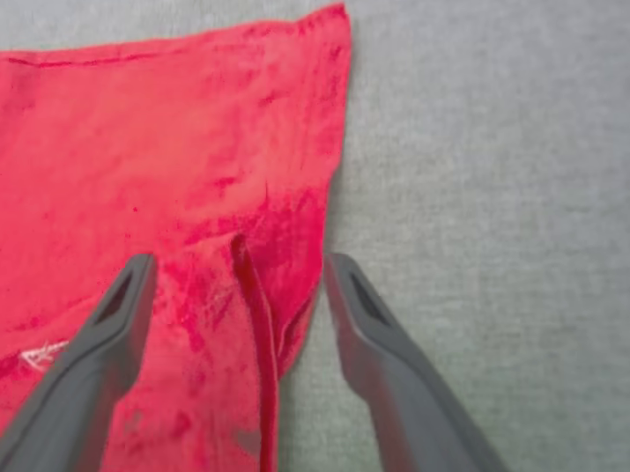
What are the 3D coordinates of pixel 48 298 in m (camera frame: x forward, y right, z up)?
(0.147, -0.100, -0.024)

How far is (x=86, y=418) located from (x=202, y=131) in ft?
0.425

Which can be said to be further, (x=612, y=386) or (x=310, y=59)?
(x=310, y=59)

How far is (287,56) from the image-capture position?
182 mm

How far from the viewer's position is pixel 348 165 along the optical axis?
161mm

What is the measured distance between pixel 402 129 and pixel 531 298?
0.234 ft

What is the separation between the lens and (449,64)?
0.178 metres

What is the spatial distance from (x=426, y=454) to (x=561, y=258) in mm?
100

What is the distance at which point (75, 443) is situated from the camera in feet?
0.191

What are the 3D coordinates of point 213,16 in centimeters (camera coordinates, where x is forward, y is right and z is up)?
(20.8, -5.0, 11.0)

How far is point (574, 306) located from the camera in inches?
5.40

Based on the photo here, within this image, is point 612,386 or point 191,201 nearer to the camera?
point 612,386

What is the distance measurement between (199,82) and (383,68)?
0.254ft

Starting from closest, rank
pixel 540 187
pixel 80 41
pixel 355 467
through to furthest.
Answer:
pixel 355 467, pixel 540 187, pixel 80 41

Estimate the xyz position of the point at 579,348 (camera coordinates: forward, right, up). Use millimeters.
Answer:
(133, 73, -32)

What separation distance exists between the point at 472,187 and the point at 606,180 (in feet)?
0.132

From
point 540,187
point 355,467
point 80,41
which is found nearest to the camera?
point 355,467

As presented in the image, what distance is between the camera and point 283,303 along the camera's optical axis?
0.141 m

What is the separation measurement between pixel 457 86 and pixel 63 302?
169mm

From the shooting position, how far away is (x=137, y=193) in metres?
0.161

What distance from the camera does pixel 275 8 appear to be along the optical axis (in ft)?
0.672

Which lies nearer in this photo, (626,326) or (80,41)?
(626,326)

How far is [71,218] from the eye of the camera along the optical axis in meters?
0.160
